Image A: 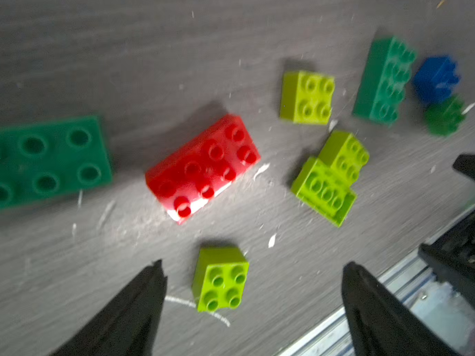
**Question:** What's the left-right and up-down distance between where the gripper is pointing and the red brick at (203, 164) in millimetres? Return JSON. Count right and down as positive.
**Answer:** {"right_mm": -26, "down_mm": -19}

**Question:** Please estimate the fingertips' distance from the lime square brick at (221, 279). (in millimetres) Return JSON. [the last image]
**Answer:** {"answer_mm": 70}

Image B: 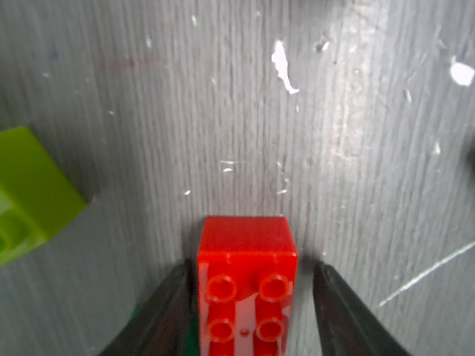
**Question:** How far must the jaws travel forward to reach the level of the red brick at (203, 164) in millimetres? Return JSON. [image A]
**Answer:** {"answer_mm": 55}

